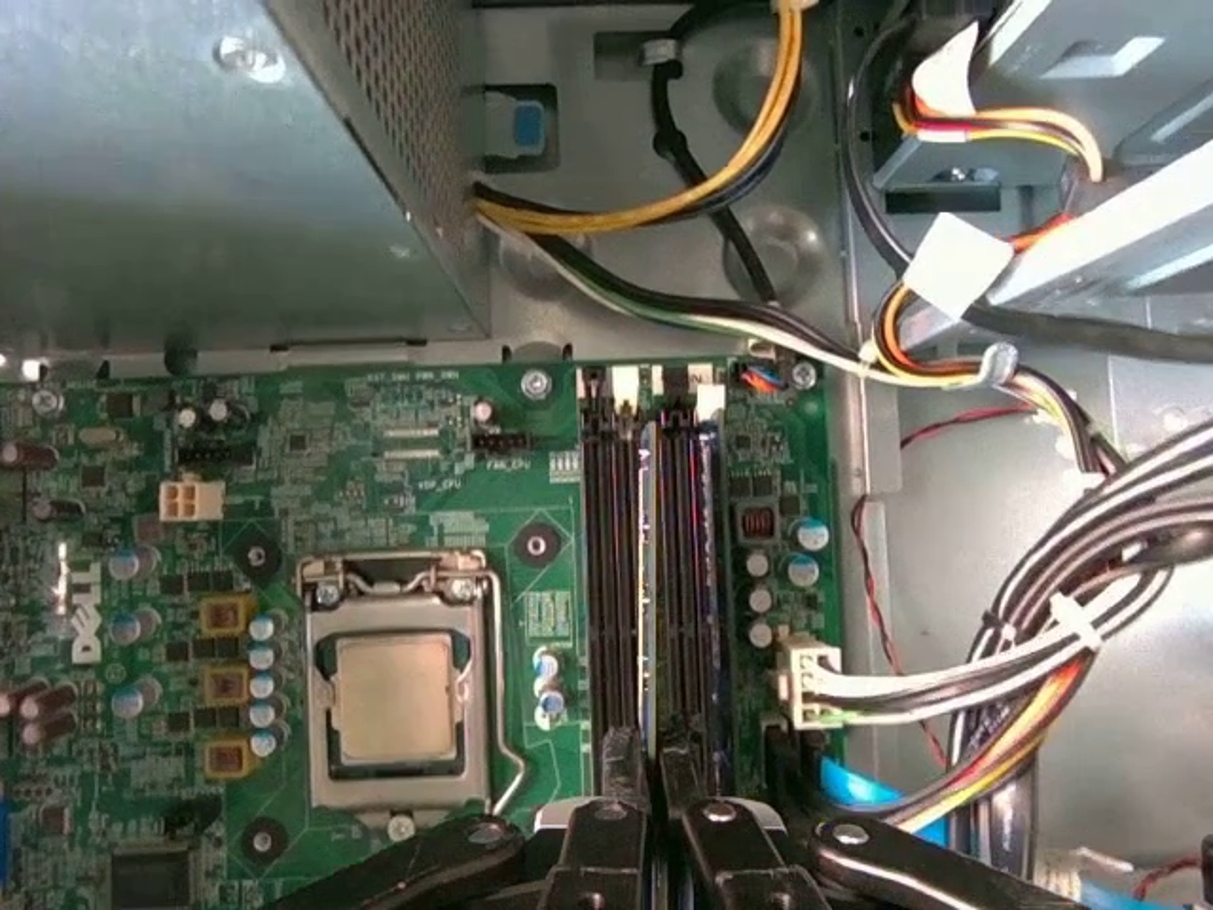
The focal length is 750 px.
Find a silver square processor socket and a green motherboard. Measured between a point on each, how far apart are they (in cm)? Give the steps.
Silver square processor socket: at (393, 715), depth: about 19.4 cm
Green motherboard: at (203, 747), depth: about 19.7 cm
Difference across the image: about 5.2 cm
Depth difference = 19.7 - 19.4 = 0.3 cm
Distance = sqrt(difference across the image^2 + depth difference^2) = sqrt(5.2^2 + 0.3^2) = 5.2 cm
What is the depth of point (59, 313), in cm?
17.1
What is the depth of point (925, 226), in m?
0.21
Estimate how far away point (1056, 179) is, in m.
0.21
